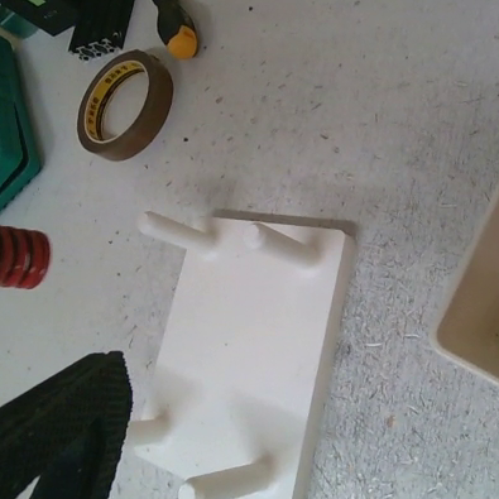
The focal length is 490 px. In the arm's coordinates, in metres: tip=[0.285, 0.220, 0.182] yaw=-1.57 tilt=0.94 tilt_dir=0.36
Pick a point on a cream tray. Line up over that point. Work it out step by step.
Cream tray: pixel (468, 332)
Going straight down, the gripper lands at: (478, 390)
Gap right in the image ≈ 0.005 m, after correcting for the viewing angle (in raw pixels, the point is left of the landing spot)
Gap up in the image ≈ 0.022 m
Image right, in the arm's axes = (cos(yaw), sin(yaw)) = (cos(-1.57), sin(-1.57)) = (0.001, -1.000)
Image up, in the arm's axes = (-sin(yaw), cos(yaw)) = (1.000, 0.001)
Move = gap right · image right + gap up · image up = 0.005 · (0.001, -1.000) + 0.022 · (1.000, 0.001) = (0.022, -0.005) m
New position = tip + move = (0.285, 0.220) + (0.022, -0.005) = (0.307, 0.215) m
Distance to move = √(0.022² + (-0.005)²) = 0.023 m
Already lined up (within 0.02 m)? 0.023 ≥ 0.02, so no
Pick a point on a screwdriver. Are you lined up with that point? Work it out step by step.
Screwdriver: pixel (168, 10)
Going straight down, the gripper lands at: (478, 390)
Gap right in the image ≈ -0.214 m
Gap up in the image ≈ 0.307 m
Image right, in the arm's axes = (cos(yaw), sin(yaw)) = (cos(-1.57), sin(-1.57)) = (0.001, -1.000)
Image up, in the arm's axes = (-sin(yaw), cos(yaw)) = (1.000, 0.001)
Move = gap right · image right + gap up · image up = -0.214 · (0.001, -1.000) + 0.307 · (1.000, 0.001) = (0.307, 0.214) m
New position = tip + move = (0.285, 0.220) + (0.307, 0.214) = (0.592, 0.434) m
Distance to move = √(0.307² + 0.214²) = 0.374 m
Lined up (within 0.02 m)? 0.374 ≥ 0.02, so no
